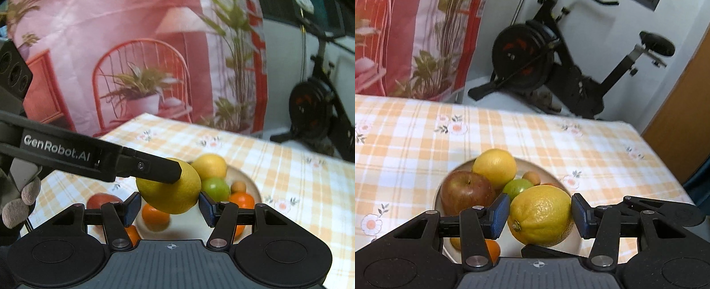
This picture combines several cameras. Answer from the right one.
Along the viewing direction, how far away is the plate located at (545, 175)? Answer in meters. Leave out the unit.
0.327
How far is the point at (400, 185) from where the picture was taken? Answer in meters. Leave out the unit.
0.251
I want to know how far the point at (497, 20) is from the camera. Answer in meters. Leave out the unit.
1.324
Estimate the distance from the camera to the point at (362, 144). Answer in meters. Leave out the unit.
0.268
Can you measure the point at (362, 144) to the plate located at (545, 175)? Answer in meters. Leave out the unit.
0.312
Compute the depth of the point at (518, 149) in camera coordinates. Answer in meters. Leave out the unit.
0.388
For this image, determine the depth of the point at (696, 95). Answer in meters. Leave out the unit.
0.644
